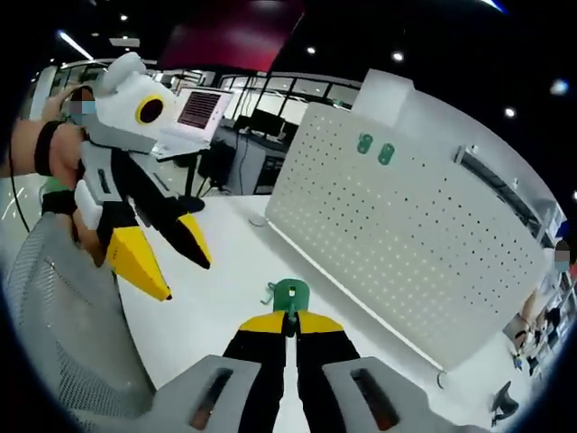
<question>Checking: how far is the white pegboard at 406,234 from my camera right now in cm?</question>
<answer>32.5</answer>
<question>Can you tell how far the small green hook at 290,294 is from the camera in cm?</question>
<answer>12.8</answer>
<question>Where along the depth axis is the white bench at 225,298, counting from the camera in cm?</question>
<answer>29.6</answer>
<question>Report the depth value at the surface at 142,172. (in cm)</question>
<answer>12.3</answer>
<question>Give me the range from the camera to the surface at 387,354. (in cm)</question>
<answer>28.7</answer>
